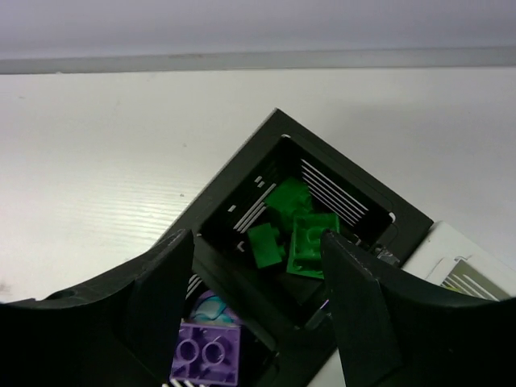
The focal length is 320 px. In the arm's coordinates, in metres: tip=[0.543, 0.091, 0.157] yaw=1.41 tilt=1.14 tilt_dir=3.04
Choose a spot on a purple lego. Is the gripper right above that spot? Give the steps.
Purple lego: pixel (206, 354)
Going straight down, the gripper lands at: (274, 254)
Offset right in the image ~ -0.038 m
Offset up in the image ~ -0.061 m
Image right, in the arm's axes = (cos(yaw), sin(yaw)) = (cos(1.41), sin(1.41)) = (0.160, 0.987)
Image up, in the arm's axes = (-sin(yaw), cos(yaw)) = (-0.987, 0.160)
Move = offset right * image right + offset up * image up = -0.038 * (0.160, 0.987) + (-0.061) * (-0.987, 0.160) = (0.054, -0.047) m
Goal = tip + move = (0.543, 0.091) + (0.054, -0.047) = (0.597, 0.044) m
Length of the move = sqrt(0.054**2 + (-0.047)**2) = 0.072 m
Lined up (within 0.02 m)? 0.072 >= 0.02, so no
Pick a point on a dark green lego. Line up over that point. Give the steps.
Dark green lego: pixel (264, 235)
Going straight down, the gripper lands at: (274, 254)
Offset right in the image ~ -0.008 m
Offset up in the image ~ 0.015 m
Image right, in the arm's axes = (cos(yaw), sin(yaw)) = (cos(1.41), sin(1.41)) = (0.160, 0.987)
Image up, in the arm's axes = (-sin(yaw), cos(yaw)) = (-0.987, 0.160)
Move = offset right * image right + offset up * image up = -0.008 * (0.160, 0.987) + 0.015 * (-0.987, 0.160) = (-0.016, -0.005) m
Goal = tip + move = (0.543, 0.091) + (-0.016, -0.005) = (0.527, 0.086) m
Length of the move = sqrt((-0.016)**2 + (-0.005)**2) = 0.017 m
Lined up to begin with (within 0.02 m)? 0.017 < 0.02, so yes
